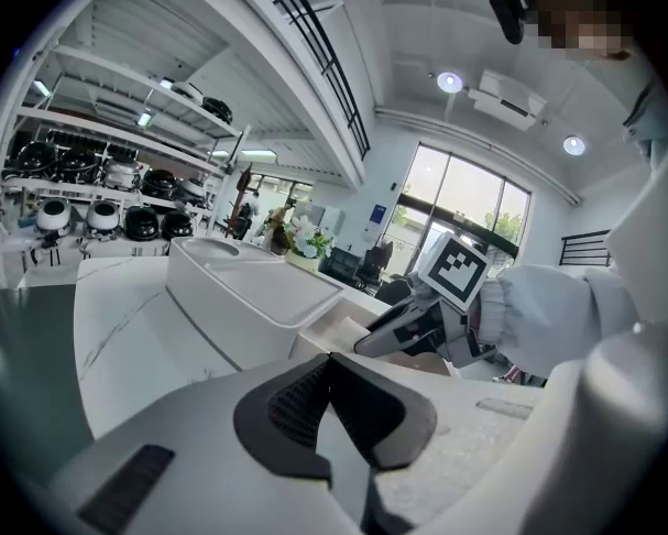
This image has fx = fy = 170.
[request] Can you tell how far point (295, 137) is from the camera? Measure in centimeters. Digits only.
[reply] 263.2
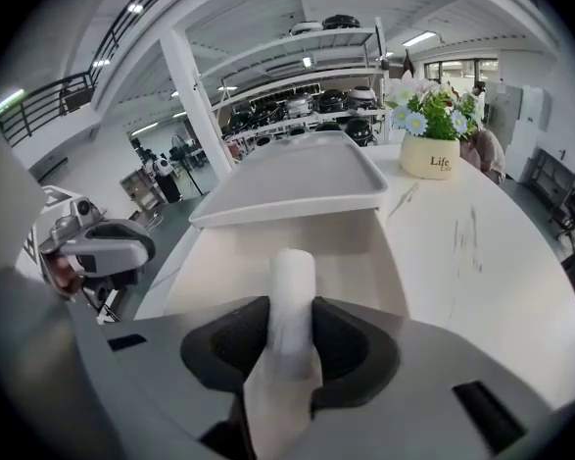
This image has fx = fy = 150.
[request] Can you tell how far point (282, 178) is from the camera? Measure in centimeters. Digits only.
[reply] 15.6
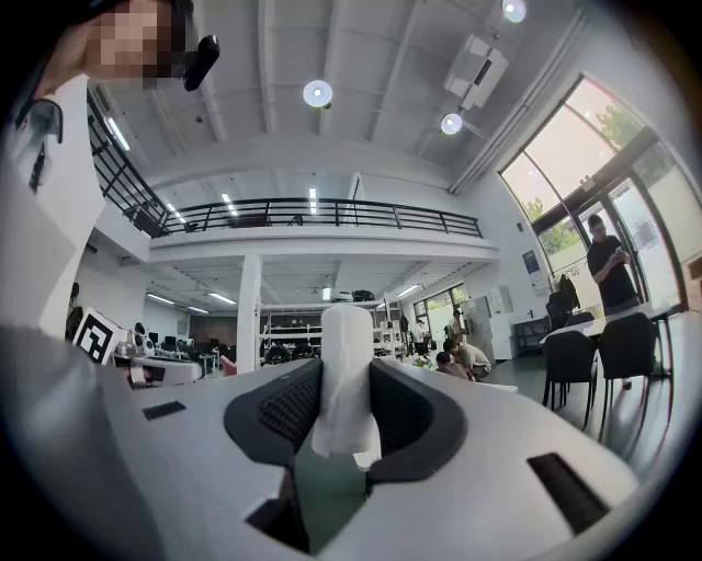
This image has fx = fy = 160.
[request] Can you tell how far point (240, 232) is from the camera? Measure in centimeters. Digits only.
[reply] 239.7
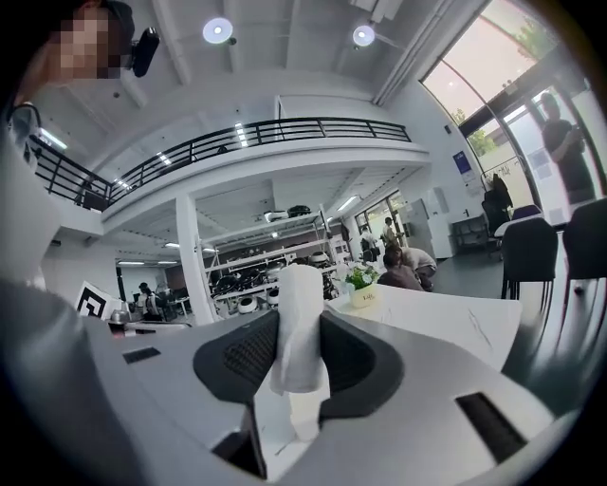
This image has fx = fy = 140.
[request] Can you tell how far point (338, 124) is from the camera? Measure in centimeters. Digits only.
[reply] 260.7
